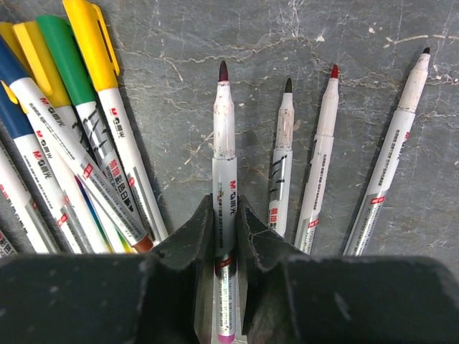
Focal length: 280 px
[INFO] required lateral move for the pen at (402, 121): right
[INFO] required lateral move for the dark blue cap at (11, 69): left
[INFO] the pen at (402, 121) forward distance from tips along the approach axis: 3cm
